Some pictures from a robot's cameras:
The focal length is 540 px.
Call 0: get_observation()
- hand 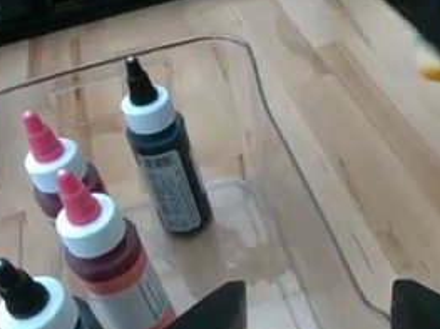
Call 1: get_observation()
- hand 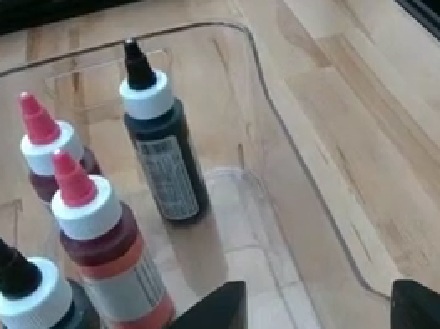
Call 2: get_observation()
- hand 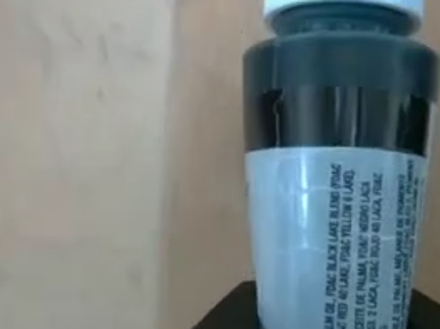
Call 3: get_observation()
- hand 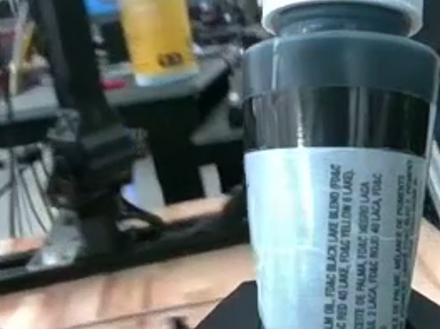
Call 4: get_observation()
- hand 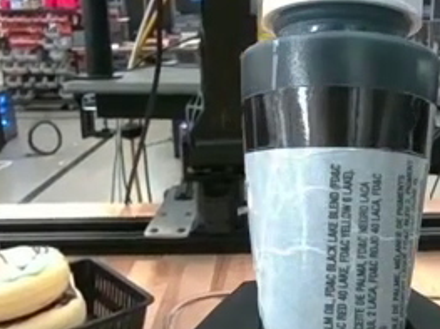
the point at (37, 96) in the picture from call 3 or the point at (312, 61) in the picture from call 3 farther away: point at (37, 96) in the picture from call 3
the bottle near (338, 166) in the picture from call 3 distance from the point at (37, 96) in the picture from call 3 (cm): 100.9
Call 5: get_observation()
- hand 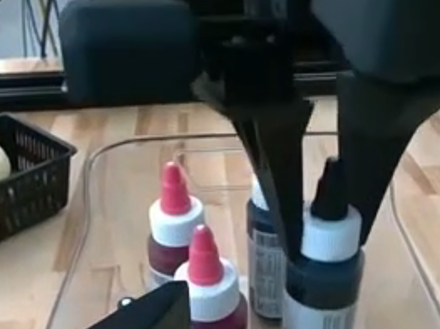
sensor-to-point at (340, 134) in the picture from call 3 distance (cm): 7.6
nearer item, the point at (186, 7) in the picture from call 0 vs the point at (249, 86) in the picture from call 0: point at (249, 86) in the picture from call 0
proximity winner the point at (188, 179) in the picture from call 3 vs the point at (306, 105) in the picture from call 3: point at (306, 105) in the picture from call 3
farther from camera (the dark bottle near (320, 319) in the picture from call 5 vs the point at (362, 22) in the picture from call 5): dark bottle near (320, 319) in the picture from call 5
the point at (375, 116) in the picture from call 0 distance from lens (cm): 41.2
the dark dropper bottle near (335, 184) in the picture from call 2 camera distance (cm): 7.4
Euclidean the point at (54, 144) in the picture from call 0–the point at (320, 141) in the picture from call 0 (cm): 20.0
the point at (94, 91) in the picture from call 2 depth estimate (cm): 12.5
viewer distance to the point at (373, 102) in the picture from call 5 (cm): 20.3
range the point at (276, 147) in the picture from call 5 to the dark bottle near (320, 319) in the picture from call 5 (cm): 8.1
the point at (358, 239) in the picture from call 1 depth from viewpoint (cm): 31.9
